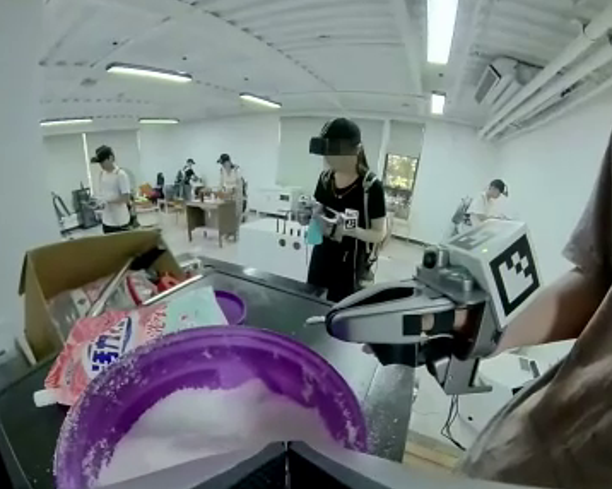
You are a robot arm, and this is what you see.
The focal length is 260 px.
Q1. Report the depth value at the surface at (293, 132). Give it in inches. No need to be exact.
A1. 225

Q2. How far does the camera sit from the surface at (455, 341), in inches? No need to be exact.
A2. 8

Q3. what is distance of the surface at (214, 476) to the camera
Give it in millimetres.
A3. 55

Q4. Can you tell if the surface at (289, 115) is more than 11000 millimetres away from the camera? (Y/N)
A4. N

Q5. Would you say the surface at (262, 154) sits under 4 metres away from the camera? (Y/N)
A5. N

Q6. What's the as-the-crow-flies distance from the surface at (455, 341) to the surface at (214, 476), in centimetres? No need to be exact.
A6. 21

